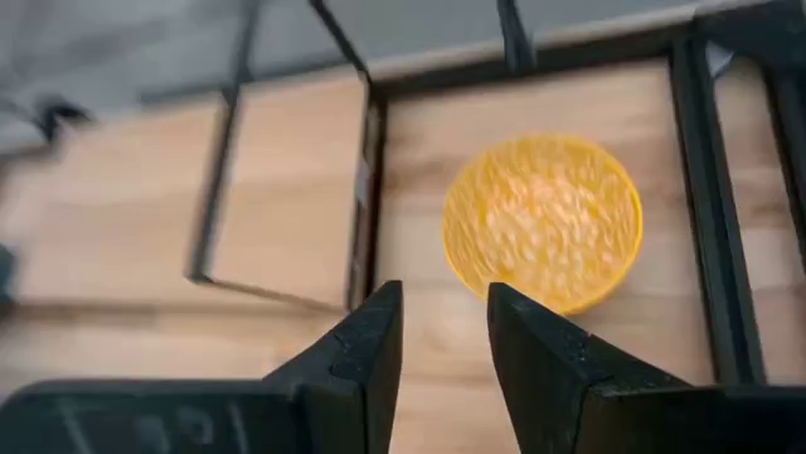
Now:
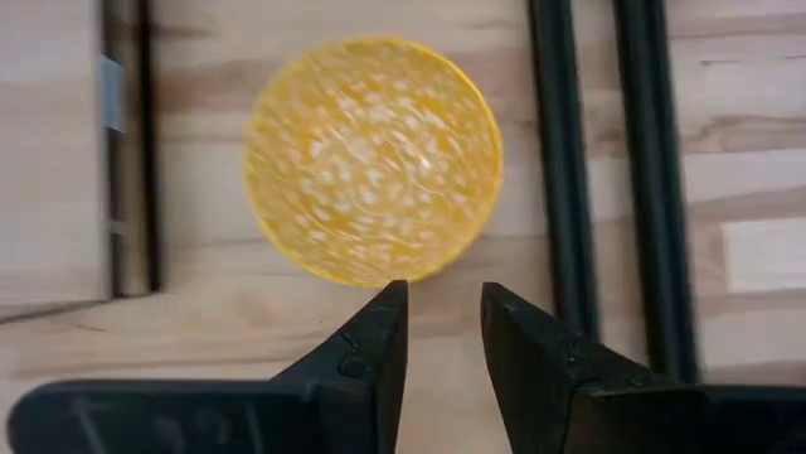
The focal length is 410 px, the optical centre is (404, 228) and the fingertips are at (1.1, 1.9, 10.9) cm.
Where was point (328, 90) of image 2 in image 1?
[502, 174]
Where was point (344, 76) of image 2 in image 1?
[514, 163]
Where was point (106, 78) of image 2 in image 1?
[360, 171]
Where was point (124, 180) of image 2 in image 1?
[361, 237]
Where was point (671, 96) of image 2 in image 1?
out of view
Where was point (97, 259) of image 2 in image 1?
[342, 284]
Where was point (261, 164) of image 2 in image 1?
[454, 225]
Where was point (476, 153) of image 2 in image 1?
[621, 219]
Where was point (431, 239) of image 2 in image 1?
[581, 290]
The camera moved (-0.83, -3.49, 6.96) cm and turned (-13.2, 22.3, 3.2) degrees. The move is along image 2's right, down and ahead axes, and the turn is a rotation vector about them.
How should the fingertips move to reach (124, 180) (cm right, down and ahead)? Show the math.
Match in image 1: (361, 237)
Lens distortion: too large to triangulate
Estimated depth ≈ 21.6 cm
Right of the camera ≈ -15.0 cm
Down from the camera ≈ -2.5 cm
Offset = (right, down, depth) - fingertips = (-15.0, -2.5, 21.6) - (1.1, 1.9, 10.9) = (-16.1, -4.4, 10.7) cm
Between the fingers? no
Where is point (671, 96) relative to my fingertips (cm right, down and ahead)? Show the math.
Match in image 1: out of view, so can't triangulate
Estimated depth ≈ 23.2 cm
Right of the camera ≈ 15.3 cm
Down from the camera ≈ -7.6 cm
Offset = (right, down, depth) - fingertips = (15.3, -7.6, 23.2) - (1.1, 1.9, 10.9) = (14.2, -9.5, 12.3) cm
Between the fingers? no
